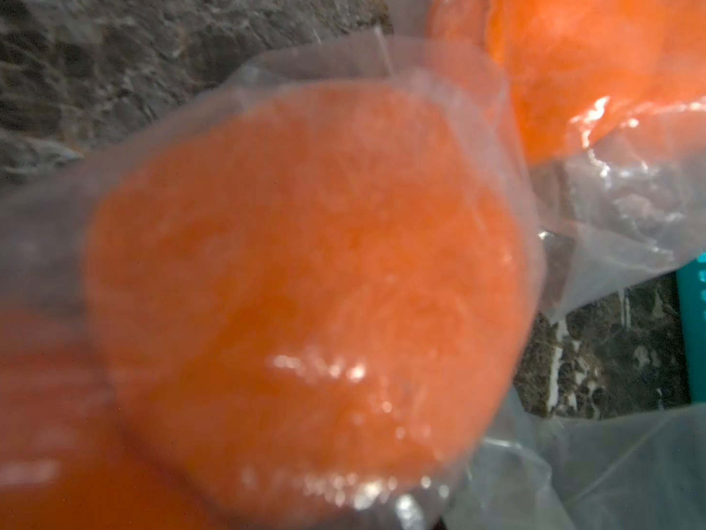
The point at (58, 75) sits 0.09m from the camera.
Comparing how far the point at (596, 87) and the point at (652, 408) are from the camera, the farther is the point at (652, 408).
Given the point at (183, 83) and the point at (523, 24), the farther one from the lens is the point at (183, 83).
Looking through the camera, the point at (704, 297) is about 0.16m away.
